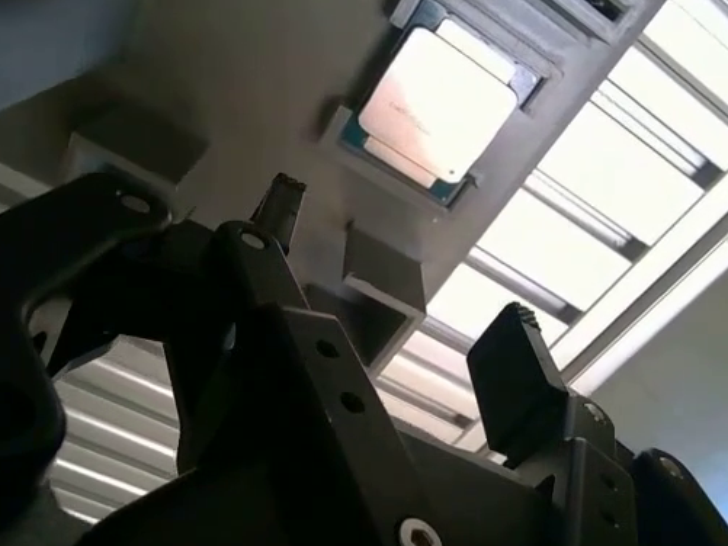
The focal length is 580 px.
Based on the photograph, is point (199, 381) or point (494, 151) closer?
point (199, 381)

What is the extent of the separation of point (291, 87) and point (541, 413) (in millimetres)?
139

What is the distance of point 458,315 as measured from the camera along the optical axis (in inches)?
10.15

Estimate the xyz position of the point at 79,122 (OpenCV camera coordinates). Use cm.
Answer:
(-10.2, -5.4, 20.9)

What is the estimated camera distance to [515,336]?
0.142 meters

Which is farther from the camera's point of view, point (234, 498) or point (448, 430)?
point (448, 430)

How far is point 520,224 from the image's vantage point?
23.4 cm

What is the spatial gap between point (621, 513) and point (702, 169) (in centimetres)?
18.4

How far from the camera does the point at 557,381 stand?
12.6cm

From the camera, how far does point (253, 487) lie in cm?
7.1

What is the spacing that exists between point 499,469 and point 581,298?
0.582 ft

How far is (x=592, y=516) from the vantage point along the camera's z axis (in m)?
0.079

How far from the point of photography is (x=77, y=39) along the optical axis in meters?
0.151

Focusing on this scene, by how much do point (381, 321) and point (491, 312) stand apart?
6.0 cm

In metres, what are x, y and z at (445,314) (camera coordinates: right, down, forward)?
(0.037, 0.019, 0.257)

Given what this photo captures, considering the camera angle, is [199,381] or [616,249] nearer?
[199,381]

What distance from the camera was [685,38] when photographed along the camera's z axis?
19.7 cm

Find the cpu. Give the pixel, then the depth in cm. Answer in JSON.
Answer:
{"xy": [429, 102], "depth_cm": 18.8}
